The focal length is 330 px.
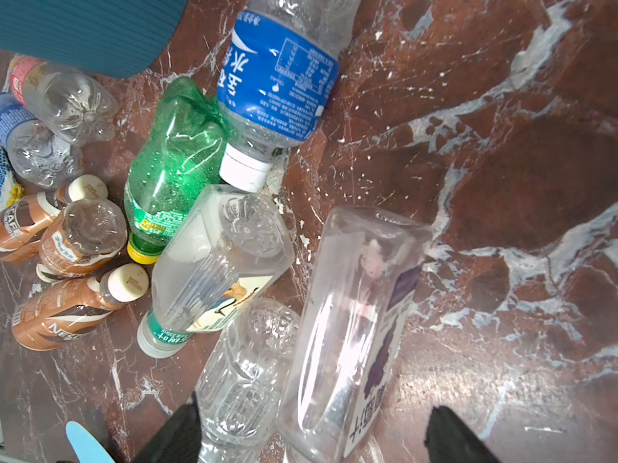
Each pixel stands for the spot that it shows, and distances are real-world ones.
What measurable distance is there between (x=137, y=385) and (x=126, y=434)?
0.210 feet

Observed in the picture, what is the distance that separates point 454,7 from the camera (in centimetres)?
18.0

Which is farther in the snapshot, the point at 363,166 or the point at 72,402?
the point at 72,402

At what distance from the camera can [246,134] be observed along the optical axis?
0.640 ft

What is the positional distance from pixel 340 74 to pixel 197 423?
19.9 cm

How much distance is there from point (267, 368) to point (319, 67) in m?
0.158

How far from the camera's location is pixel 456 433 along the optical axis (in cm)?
7.8

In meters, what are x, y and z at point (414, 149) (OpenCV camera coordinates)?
(0.062, -0.045, 0.195)

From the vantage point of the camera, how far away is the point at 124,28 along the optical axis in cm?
26.8

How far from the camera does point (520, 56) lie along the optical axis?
0.545 ft

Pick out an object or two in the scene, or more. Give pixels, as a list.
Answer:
- clear purple-labelled bottle (352,342)

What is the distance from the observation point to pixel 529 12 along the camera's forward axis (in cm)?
16.3

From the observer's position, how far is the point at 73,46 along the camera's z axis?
268 mm

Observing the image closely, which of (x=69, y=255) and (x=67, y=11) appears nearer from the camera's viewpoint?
(x=67, y=11)

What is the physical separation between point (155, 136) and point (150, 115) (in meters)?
0.120

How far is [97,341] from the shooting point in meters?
0.389

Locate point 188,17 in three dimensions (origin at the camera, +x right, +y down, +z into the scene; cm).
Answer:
(-10.4, -17.3, 28.5)

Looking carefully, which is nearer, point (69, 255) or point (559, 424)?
point (559, 424)
